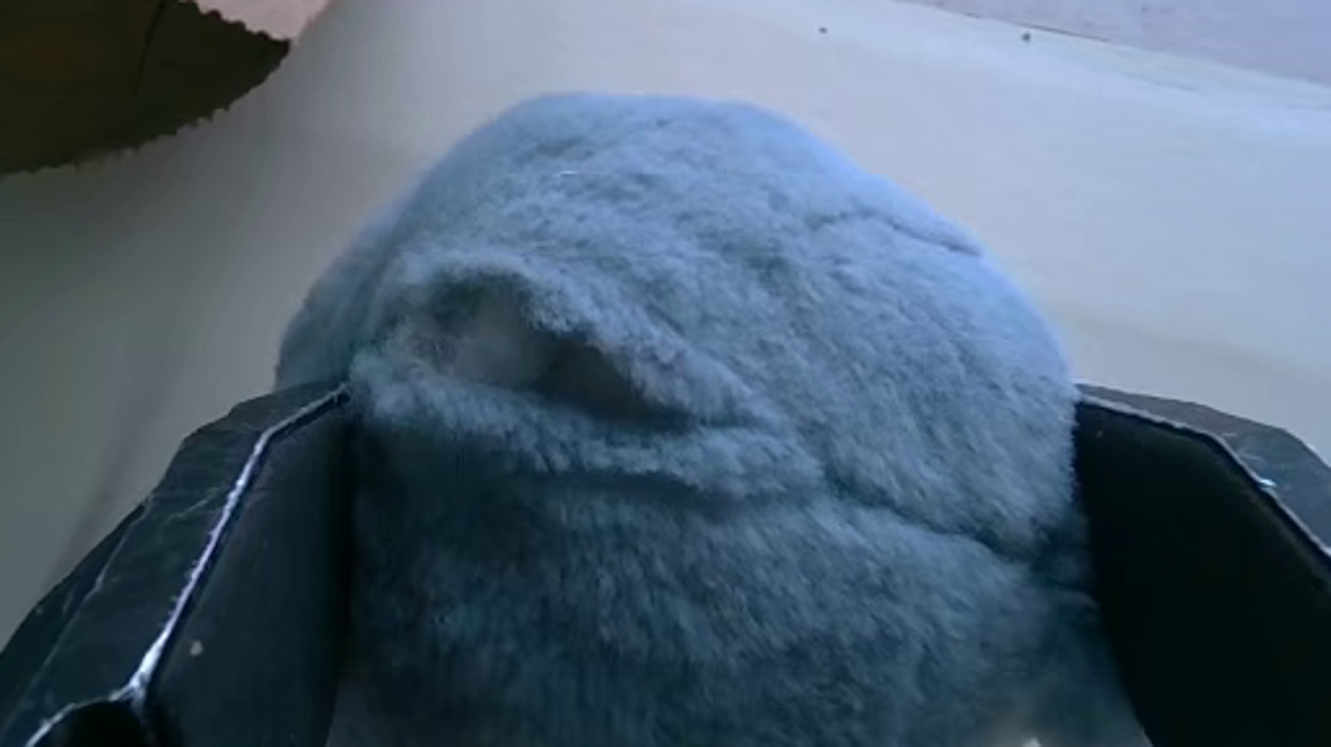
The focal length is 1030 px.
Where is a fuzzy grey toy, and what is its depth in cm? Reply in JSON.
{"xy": [696, 457], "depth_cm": 7.5}
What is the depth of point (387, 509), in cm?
8.3
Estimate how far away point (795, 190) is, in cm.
8.8
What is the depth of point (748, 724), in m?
0.072
